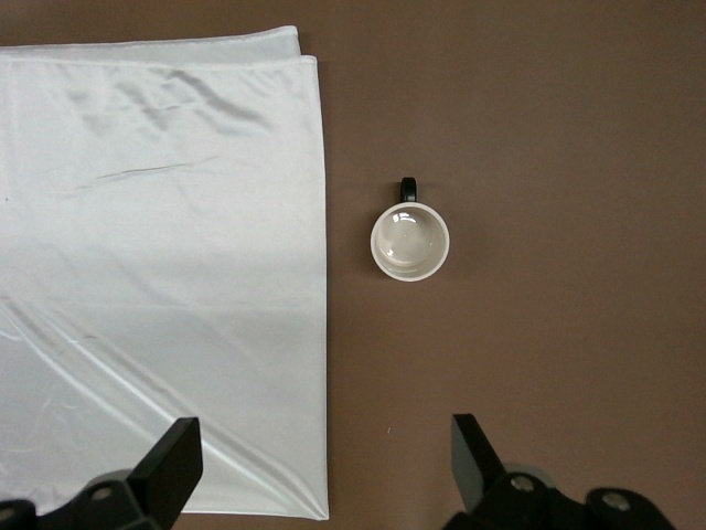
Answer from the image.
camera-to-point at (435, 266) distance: 526 mm
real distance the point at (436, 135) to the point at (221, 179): 302 mm
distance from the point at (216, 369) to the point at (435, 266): 357 mm
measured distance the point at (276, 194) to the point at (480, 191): 281 mm
